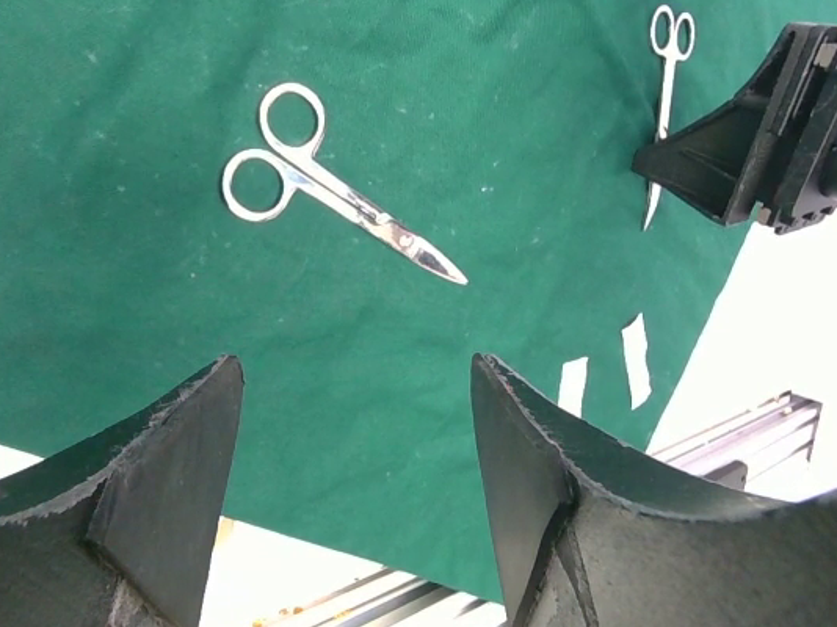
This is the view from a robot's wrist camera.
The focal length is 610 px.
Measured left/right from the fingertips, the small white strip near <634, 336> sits 17.5 cm to the right.
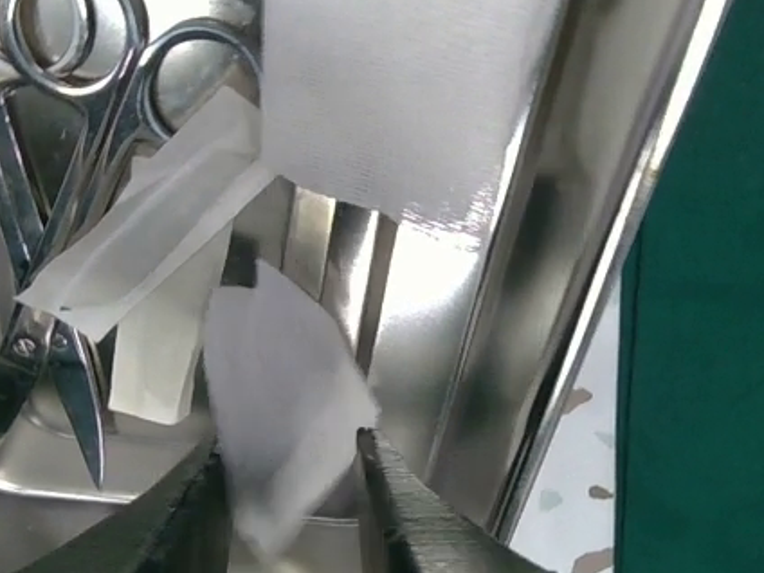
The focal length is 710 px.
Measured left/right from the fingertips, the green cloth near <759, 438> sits 13.0 cm to the right.
